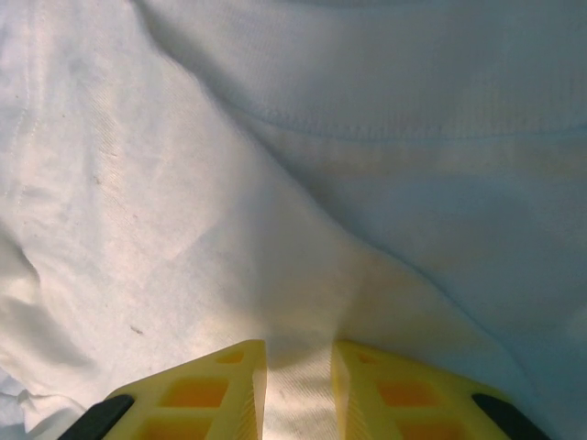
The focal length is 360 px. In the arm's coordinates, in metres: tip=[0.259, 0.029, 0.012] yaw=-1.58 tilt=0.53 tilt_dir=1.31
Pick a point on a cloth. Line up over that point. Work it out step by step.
Cloth: at (296, 174)
Spot straight below the gripper: (302, 354)
Gap right in the image ≈ 0.000 m
Gap up in the image ≈ 0.047 m
Image right, in the arm's axes = (cos(yaw), sin(yaw)) = (cos(-1.58), sin(-1.58)) = (-0.009, -1.000)
Image up, in the arm's axes = (-sin(yaw), cos(yaw)) = (1.000, -0.009)
Move = gap right · image right + gap up · image up = 0.000 · (-0.009, -1.000) + 0.047 · (1.000, -0.009) = (0.047, 0.000) m
New position = tip + move = (0.259, 0.029) + (0.047, 0.000) = (0.306, 0.029) m
Length of the move = √(0.047² + 0.000²) = 0.047 m
Already lined up (within 0.02 m)? 0.047 ≥ 0.02, so no
